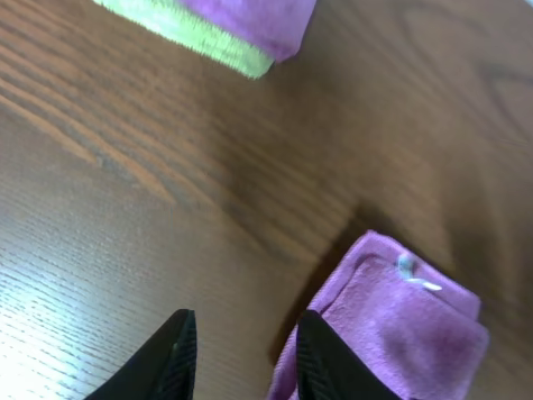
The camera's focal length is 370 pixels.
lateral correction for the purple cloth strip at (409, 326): right
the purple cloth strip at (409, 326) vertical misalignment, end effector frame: 142 millimeters down
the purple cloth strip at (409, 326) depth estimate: 283 millimeters
